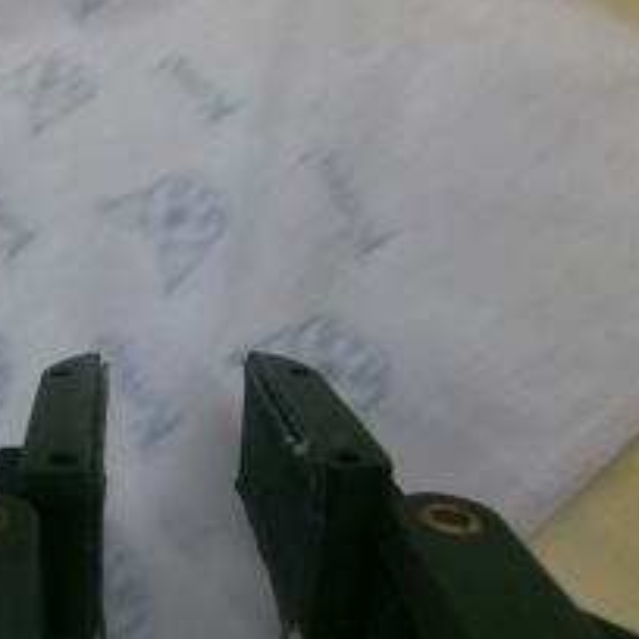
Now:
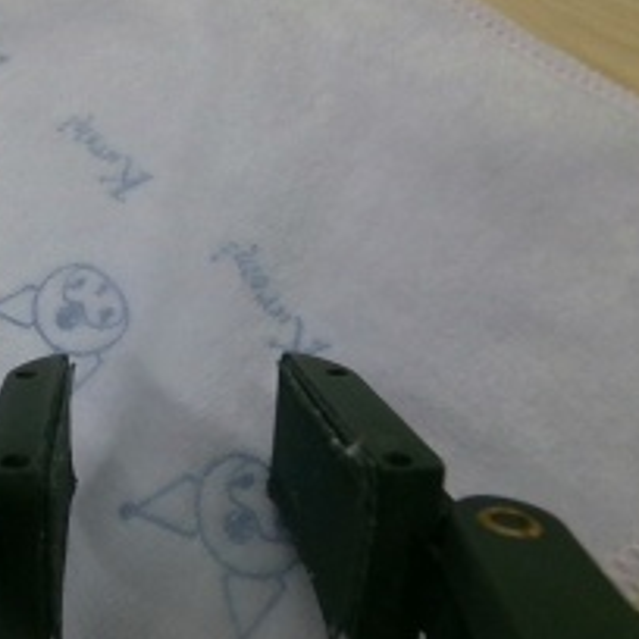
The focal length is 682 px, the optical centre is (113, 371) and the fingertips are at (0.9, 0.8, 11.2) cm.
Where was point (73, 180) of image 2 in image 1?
[170, 106]
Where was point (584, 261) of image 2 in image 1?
[606, 166]
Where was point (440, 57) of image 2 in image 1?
[481, 7]
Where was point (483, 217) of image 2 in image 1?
[520, 135]
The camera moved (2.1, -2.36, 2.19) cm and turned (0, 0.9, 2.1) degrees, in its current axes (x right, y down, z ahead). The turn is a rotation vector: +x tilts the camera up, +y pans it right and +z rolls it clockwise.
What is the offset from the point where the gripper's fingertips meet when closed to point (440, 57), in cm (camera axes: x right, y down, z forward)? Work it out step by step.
Match in image 1: (481, 7)
Lens distortion: small
With the camera's turn undone = (481, 7) rotated by (0, -0.9, -2.1) degrees = (454, -3)
Disparity in y = -3 − 57 = -60 px
Pixels from centre = -3 − 371 = -374 px
Depth = (focal length × move down − pixels from centre × move ahead) ÷ disparity = (682 × (-2.36) − (-374) × 2.19) ÷ (-60) = (-1609.52 − (-819.06)) ÷ (-60) = -790.46 ÷ (-60) = 13.2 cm
Right of the camera = (x − centre x) × depth ÷ focal length = (440 − 113) × 13.2 ÷ 682 = 6.3 cm
Down from the camera = (y − centre y) × depth ÷ focal length = (57 − 371) × 13.2 ÷ 682 = -6.1 cm
Offset = (right, down, depth) − fingertips = (6.3, -6.1, 13.2) − (0.9, 0.8, 11.2) = (5.4, -6.9, 2.0) cm
Between the fingers? no
